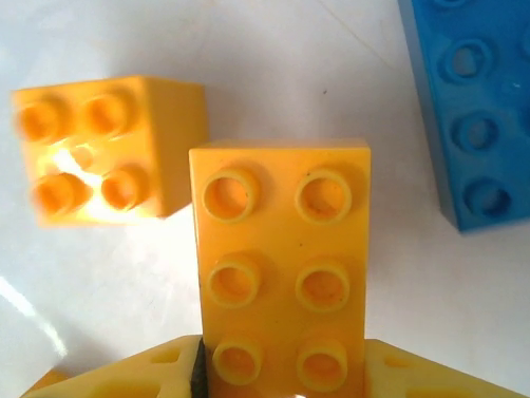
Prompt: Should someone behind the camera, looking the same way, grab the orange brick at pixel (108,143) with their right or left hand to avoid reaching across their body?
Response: left

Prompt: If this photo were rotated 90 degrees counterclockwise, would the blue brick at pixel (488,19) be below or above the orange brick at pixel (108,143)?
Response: above

